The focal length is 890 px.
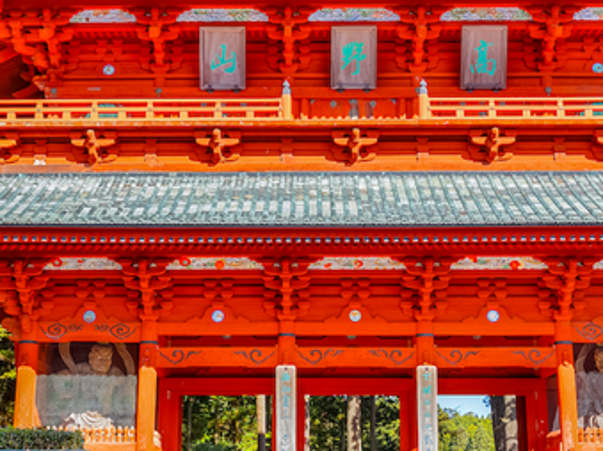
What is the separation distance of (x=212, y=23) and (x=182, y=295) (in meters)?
5.45

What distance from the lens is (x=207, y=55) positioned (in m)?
18.1

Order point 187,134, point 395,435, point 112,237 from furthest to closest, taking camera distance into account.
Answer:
point 395,435, point 187,134, point 112,237

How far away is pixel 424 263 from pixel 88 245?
18.8 feet

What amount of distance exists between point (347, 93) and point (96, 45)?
5294 mm

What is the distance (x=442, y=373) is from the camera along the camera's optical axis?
18429 mm

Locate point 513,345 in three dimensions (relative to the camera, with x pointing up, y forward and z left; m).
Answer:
(-2.21, 16.55, -3.91)

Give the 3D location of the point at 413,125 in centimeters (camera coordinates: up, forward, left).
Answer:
(193, 1697, -215)

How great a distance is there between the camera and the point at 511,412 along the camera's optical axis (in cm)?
3189

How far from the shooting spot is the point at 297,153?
687 inches

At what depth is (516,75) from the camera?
18.4 metres

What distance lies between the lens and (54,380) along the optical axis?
54.3ft

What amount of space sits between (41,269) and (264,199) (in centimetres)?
410

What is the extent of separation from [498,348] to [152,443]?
6395 mm

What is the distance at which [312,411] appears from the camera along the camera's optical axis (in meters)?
36.3

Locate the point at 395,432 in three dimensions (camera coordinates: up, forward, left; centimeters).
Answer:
(-833, 3677, -384)

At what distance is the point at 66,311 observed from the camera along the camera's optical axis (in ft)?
54.8

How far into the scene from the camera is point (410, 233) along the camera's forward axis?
14.5m

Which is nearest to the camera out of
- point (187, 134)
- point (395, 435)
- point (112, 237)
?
point (112, 237)

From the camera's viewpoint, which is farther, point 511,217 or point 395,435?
point 395,435

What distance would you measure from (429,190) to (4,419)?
79.3 ft

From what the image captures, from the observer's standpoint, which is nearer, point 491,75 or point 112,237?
point 112,237

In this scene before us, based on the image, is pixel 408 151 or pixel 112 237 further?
pixel 408 151
